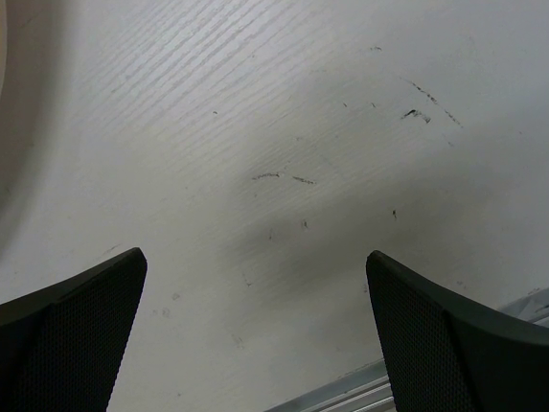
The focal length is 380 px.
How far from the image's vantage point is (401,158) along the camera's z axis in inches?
7.99

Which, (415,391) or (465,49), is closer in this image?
(415,391)

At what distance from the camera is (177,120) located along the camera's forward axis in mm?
213

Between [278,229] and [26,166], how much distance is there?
16.3cm

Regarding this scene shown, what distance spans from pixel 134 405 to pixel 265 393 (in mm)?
103

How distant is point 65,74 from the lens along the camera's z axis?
0.214 meters

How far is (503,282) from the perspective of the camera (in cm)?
21.4

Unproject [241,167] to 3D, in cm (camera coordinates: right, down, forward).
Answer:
(-1.9, -2.2, 21.5)

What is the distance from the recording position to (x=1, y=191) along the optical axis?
23.9 cm

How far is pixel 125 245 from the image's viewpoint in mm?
239

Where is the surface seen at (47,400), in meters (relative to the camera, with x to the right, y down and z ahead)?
(-0.053, 0.046, 0.085)

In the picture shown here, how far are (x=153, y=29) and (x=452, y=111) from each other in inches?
6.41

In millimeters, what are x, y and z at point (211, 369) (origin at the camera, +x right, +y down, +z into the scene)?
(-44, 114, 257)

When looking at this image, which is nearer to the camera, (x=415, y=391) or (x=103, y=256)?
(x=415, y=391)

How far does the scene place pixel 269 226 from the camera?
22.3 cm

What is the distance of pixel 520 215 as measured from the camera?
203mm

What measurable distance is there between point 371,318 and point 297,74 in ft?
0.494

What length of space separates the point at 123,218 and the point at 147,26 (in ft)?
0.369

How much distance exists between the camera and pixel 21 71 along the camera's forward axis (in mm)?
216

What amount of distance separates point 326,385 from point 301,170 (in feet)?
0.486

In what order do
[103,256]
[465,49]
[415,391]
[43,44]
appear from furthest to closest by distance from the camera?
[103,256]
[43,44]
[465,49]
[415,391]

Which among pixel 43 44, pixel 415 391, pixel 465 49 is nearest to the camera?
pixel 415 391

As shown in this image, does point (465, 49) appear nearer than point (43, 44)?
Yes
